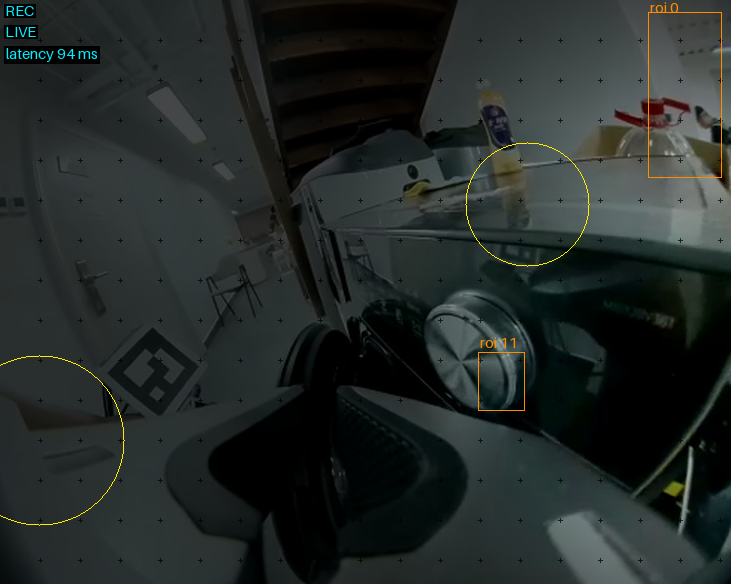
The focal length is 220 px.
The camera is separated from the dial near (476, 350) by 10.2 cm.
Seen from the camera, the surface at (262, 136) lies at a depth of 136.9 cm.
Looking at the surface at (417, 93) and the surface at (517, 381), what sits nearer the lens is the surface at (517, 381).
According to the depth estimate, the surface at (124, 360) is 10.4 cm from the camera.
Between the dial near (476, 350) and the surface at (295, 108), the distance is 159.4 cm.
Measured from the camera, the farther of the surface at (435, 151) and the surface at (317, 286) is the surface at (317, 286).
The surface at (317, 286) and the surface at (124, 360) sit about 111.3 cm from each other.
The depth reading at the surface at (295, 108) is 109.9 cm.
